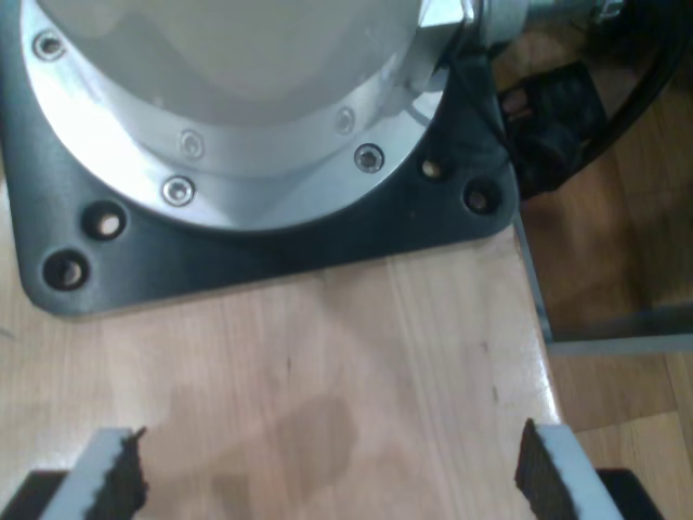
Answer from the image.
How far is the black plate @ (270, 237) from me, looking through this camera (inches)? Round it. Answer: approximately 7 in
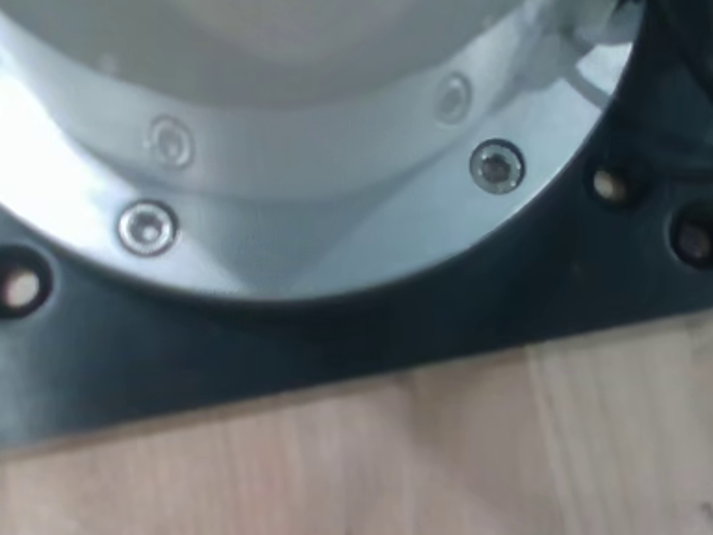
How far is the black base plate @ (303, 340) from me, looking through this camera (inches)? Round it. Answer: approximately 7 in
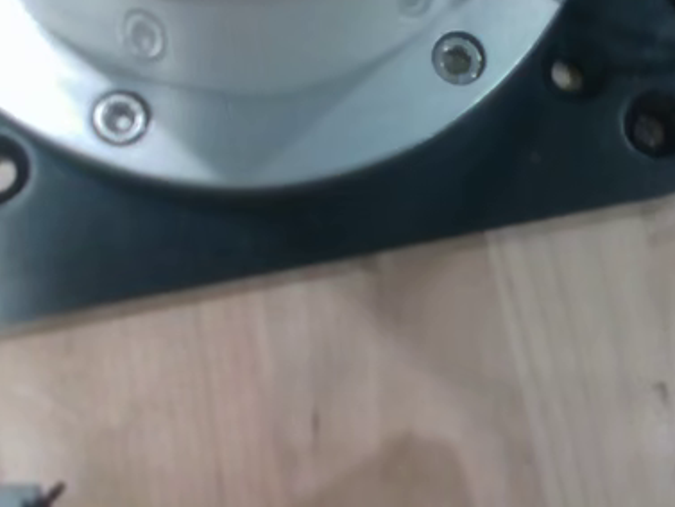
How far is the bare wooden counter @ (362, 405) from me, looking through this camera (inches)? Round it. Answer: approximately 7 in
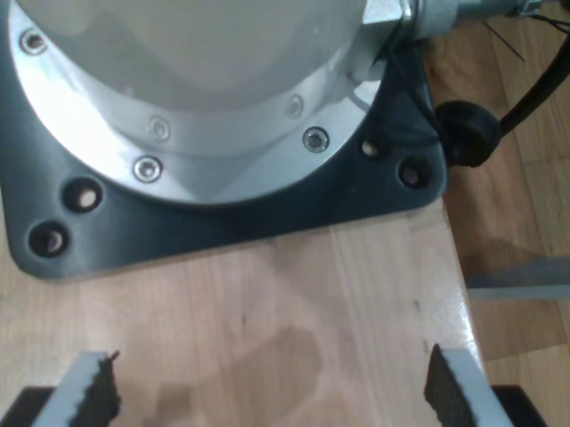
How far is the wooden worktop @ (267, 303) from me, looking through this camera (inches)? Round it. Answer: approximately 7 in
